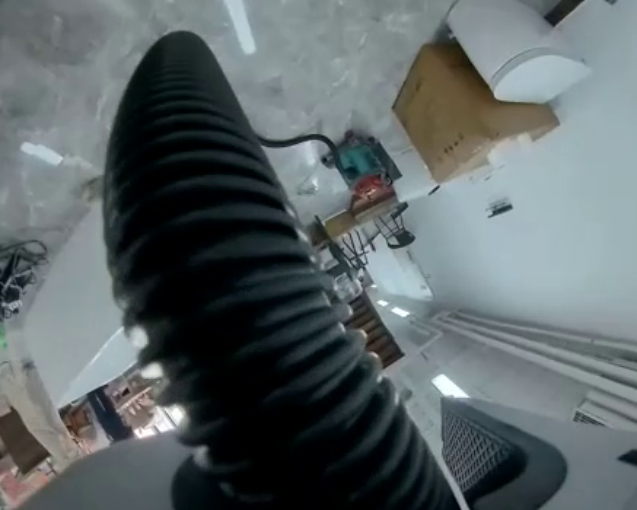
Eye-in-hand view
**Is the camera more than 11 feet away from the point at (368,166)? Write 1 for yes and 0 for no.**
0

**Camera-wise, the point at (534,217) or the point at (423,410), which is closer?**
point at (534,217)

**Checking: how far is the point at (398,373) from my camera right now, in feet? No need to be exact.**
10

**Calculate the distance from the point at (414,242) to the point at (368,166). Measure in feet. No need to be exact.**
10

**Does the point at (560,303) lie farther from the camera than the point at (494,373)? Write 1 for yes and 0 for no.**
0

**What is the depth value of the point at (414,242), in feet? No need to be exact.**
14

